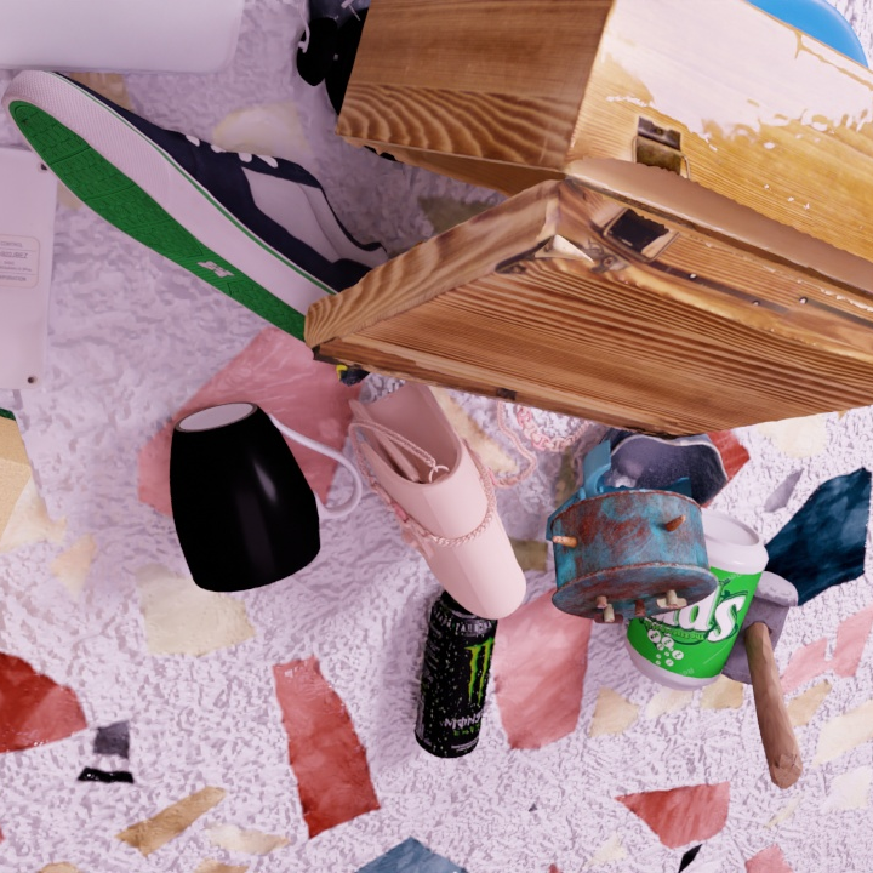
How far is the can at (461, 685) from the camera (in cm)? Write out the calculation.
Endpoints: (457, 601), (433, 755)
Actual span ~ 12.2 cm
Apparent span = sqrt((457 - 433)**2 + (755 - 601)**2) = 156 px
Focal length ~ 1110 px
Distance from the camera = focal length * actual span / apparent span = 1110 * 12.2 / 156 = 86.8 cm
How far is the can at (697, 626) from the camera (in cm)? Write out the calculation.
Endpoints: (752, 529), (652, 679)
Actual span ~ 15.3 cm
Apparent span = sqrt((752 - 652)**2 + (679 - 529)**2) = 180 px
Distance from the camera = focal length * actual span / apparent span = 1110 * 15.3 / 180 = 94.3 cm
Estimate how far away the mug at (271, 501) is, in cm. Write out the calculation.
Endpoints: (169, 492), (362, 492)
Actual span ~ 12.1 cm
Apparent span = 362 - 169 = 193 px
Distance from the camera = focal length * actual span / apparent span = 1110 * 12.1 / 193 = 69.6 cm
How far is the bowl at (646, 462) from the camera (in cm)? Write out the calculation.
Endpoints: (586, 456), (728, 477)
Actual span ~ 11.0 cm
Apparent span = sqrt((728 - 586)**2 + (477 - 456)**2) = 144 px
Distance from the camera = focal length * actual span / apparent span = 1110 * 11.0 / 144 = 84.8 cm
